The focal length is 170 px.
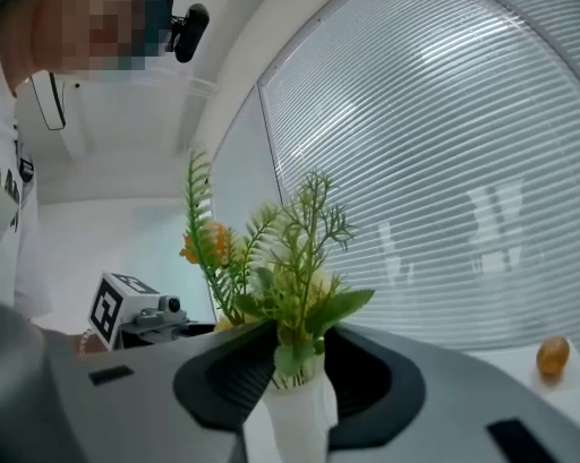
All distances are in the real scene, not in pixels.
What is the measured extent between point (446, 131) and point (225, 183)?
1.395 m

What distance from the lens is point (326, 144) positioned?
582 millimetres

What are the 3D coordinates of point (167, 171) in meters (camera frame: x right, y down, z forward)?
(-1.933, -0.939, 2.361)

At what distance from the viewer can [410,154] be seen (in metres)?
0.368

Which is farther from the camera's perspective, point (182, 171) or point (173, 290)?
point (182, 171)

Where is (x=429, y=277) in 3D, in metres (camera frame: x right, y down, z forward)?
(0.355, 0.118, 0.344)

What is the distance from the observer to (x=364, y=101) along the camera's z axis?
0.452 metres

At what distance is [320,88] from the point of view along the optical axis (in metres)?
0.587

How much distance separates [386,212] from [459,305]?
0.315 meters

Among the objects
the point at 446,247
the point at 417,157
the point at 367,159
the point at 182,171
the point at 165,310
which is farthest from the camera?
the point at 182,171

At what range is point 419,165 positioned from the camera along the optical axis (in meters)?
0.354

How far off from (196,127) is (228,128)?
1486mm

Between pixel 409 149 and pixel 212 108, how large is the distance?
222.2cm

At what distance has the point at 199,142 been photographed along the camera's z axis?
206.7 cm

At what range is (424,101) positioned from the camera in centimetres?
31.6

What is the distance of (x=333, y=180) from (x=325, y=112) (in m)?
0.281

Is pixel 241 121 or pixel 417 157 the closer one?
pixel 417 157

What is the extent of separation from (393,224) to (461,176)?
8.44 inches

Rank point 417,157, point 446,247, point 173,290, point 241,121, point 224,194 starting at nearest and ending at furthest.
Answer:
point 446,247, point 417,157, point 241,121, point 224,194, point 173,290

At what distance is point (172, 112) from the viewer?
5.968ft

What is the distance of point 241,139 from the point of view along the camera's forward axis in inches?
44.06

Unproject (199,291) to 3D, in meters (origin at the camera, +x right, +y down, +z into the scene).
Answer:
(-1.229, 0.794, 2.136)

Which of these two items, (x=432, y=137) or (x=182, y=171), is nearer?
(x=432, y=137)
